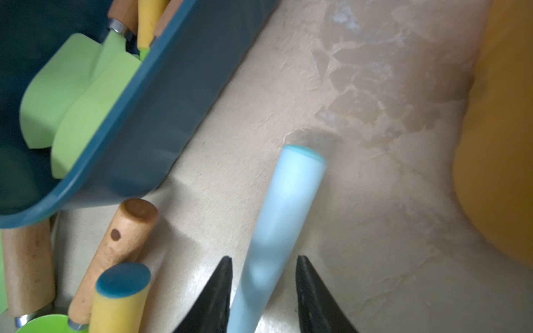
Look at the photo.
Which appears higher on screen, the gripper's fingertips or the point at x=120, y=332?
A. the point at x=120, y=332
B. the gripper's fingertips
B
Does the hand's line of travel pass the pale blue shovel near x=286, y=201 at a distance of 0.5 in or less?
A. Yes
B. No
B
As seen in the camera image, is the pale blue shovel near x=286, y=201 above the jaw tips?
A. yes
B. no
A
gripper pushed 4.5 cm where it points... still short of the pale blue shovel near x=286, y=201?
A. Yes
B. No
B
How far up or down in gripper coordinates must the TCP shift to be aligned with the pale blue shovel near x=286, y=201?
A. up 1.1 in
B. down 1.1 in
A
